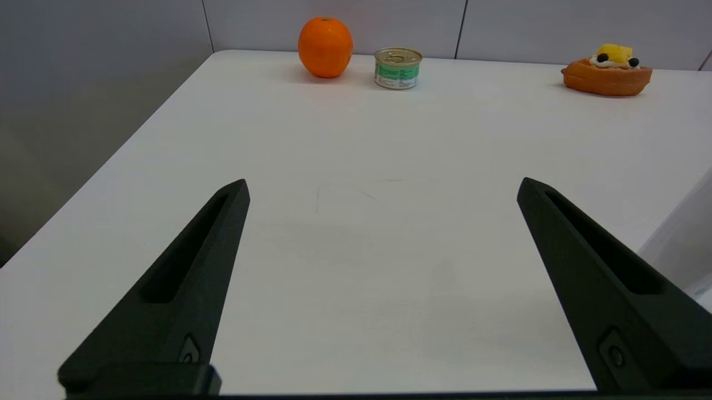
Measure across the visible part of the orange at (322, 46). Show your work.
Actual size ≈ 7.3 cm
Endpoints: (298, 40), (351, 53)
Size in the image = √((351 - 298)² + (53 - 40)²) = 55 px
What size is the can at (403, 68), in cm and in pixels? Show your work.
Actual size ≈ 5.9 cm
Endpoints: (375, 68), (419, 68)
Size in the image = 419 - 375 = 44 px
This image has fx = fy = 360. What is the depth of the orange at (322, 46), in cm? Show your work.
Depth = focal length × actual size / size in the image = 360 × 7.3 / 55 = 47.8 cm
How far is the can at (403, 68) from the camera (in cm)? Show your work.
Depth = focal length × actual size / size in the image = 360 × 5.9 / 44 = 48.3 cm
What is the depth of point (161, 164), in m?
0.340
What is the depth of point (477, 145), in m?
0.385
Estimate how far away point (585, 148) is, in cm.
38.7
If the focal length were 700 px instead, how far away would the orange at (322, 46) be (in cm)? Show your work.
Depth = focal length × actual size / size in the image = 700 × 7.3 / 55 = 92.9 cm
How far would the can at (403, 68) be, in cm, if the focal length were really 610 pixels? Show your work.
Depth = focal length × actual size / size in the image = 610 × 5.9 / 44 = 81.8 cm
